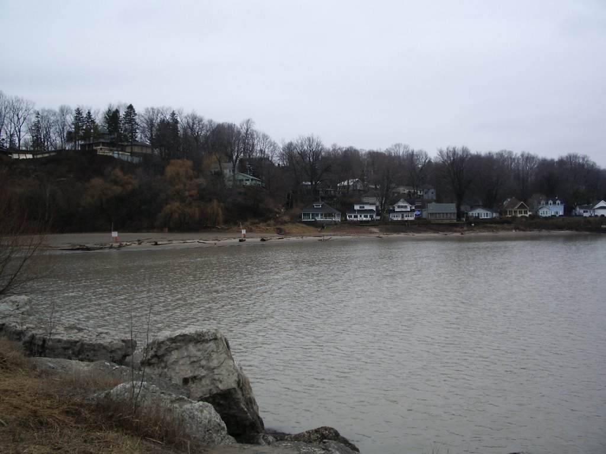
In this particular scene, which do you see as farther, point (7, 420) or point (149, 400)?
point (149, 400)

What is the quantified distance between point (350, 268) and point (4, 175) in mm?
24909

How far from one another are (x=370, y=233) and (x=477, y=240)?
18.4 m

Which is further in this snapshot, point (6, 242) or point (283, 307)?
point (283, 307)

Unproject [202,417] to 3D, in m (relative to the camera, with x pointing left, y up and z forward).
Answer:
(1.38, -2.62, 6.10)

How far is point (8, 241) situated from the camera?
14852 mm

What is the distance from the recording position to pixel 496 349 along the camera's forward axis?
13.9 meters

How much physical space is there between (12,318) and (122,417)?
638 centimetres

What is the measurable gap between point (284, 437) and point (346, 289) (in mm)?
17684

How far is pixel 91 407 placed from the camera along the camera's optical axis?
525cm

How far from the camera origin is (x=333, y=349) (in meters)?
14.1

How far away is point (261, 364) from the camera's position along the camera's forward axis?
12562mm

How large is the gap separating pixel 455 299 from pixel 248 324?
36.0 feet

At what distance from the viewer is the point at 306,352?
44.9ft

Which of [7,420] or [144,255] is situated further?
[144,255]

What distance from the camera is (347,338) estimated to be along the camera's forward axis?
49.9 ft

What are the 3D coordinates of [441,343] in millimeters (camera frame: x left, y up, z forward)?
(-4496, -3803, 14430)

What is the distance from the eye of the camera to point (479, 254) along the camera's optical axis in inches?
1813

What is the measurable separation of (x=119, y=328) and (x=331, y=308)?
892cm

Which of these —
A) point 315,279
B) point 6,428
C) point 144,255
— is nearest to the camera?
point 6,428

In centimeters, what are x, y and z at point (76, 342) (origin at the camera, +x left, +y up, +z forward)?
(473, -242, 927)

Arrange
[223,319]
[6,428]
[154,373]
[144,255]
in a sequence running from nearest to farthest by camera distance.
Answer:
[6,428]
[154,373]
[223,319]
[144,255]

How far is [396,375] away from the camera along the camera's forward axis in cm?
1173
